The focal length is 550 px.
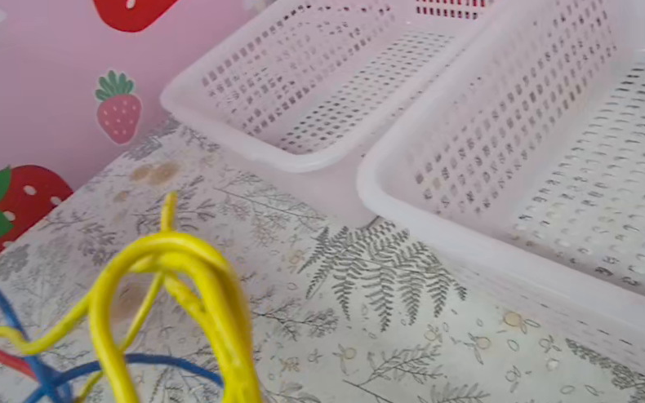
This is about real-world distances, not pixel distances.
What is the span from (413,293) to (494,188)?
92 mm

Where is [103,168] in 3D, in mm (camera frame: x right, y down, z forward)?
(-308, -45, 772)

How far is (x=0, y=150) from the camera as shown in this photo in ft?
2.223

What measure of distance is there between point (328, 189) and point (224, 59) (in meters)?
0.230

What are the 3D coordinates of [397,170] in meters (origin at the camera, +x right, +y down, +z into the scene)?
(0.046, -0.018, 0.339)

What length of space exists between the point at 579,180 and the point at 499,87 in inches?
3.45

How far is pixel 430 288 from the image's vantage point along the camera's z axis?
38.6cm

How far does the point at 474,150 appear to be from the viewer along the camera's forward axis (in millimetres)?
382

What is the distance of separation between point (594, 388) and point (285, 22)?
1.446ft

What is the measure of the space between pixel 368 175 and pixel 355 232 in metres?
0.137

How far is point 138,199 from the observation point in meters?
0.619

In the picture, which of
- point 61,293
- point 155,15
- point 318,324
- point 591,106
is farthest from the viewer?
point 155,15

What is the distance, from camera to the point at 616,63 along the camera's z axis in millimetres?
466

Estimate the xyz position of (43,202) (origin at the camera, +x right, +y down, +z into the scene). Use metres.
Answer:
(-0.369, 0.000, 0.729)

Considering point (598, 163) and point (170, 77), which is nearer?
point (598, 163)

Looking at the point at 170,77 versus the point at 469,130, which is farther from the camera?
the point at 170,77

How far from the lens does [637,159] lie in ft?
1.289

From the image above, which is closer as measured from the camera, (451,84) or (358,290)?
(451,84)

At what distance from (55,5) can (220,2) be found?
24.0 centimetres

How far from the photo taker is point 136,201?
0.615 metres

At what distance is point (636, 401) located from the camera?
0.289 meters

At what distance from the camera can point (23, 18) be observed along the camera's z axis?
65.7 centimetres

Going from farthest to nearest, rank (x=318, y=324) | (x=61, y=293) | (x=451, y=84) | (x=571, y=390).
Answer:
1. (x=61, y=293)
2. (x=318, y=324)
3. (x=451, y=84)
4. (x=571, y=390)
